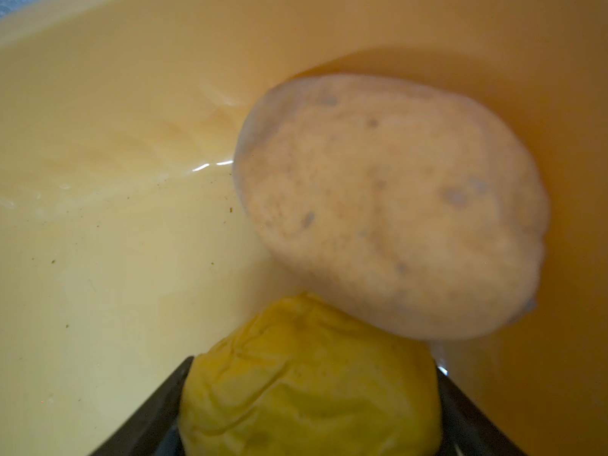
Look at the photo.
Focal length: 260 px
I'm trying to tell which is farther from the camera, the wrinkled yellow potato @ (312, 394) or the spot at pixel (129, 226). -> The spot at pixel (129, 226) is the farther one.
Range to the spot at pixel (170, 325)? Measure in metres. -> Somewhere near 0.131 m.
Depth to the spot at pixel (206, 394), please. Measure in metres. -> Maybe 0.065 m.
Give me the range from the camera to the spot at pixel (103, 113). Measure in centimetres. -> The spot at pixel (103, 113) sits about 9.7 cm away.
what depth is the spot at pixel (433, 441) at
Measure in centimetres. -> Approximately 6.0 cm.
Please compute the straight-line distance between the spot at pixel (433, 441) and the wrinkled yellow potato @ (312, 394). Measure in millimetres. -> 30 mm
